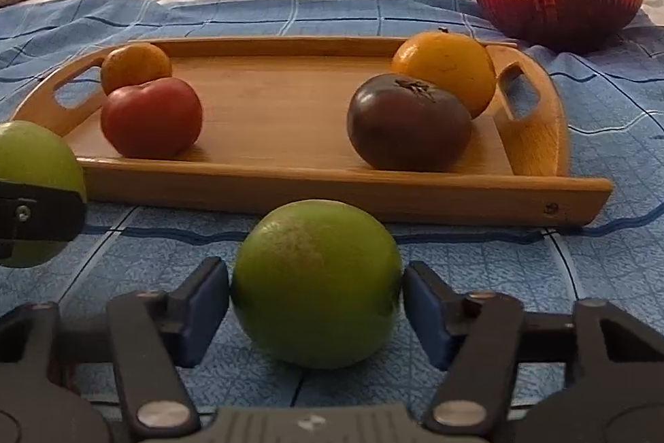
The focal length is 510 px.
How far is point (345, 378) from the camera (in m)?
0.157
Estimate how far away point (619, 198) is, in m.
0.244
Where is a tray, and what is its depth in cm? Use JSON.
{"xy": [272, 144], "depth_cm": 31.1}
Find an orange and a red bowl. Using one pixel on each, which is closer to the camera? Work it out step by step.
Orange: at (442, 58), depth ≈ 29.6 cm
Red bowl: at (556, 18), depth ≈ 49.2 cm
Comparison: 29.6 < 49.2
Answer: orange
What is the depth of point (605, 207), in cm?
23.9
